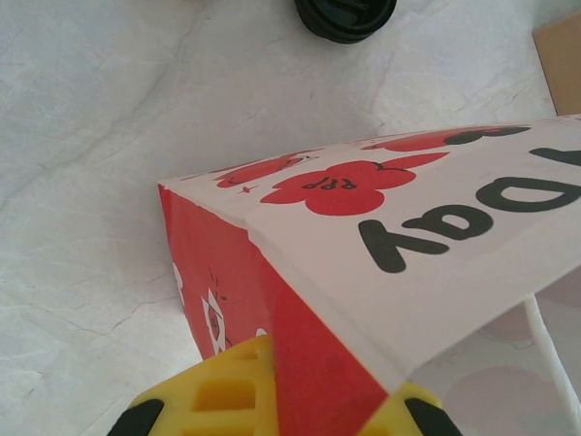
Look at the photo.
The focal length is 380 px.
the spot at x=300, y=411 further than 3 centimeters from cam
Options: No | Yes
Yes
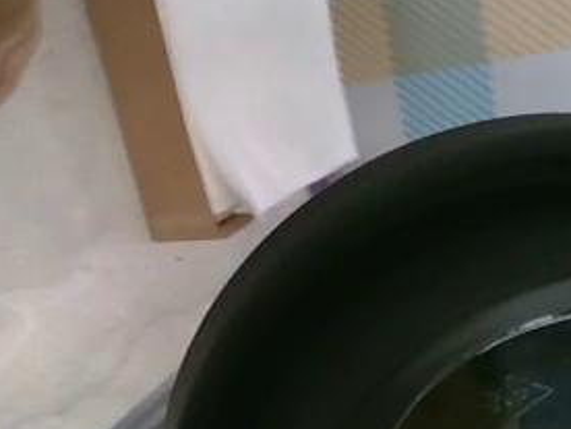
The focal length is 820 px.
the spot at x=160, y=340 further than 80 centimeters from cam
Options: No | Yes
No
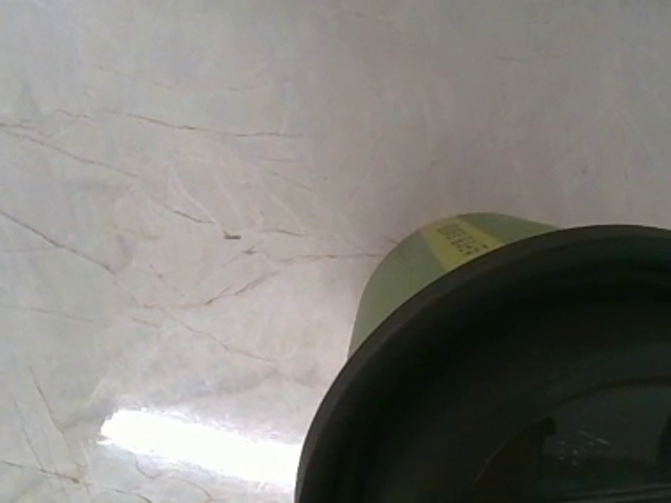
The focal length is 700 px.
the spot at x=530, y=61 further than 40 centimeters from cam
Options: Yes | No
No
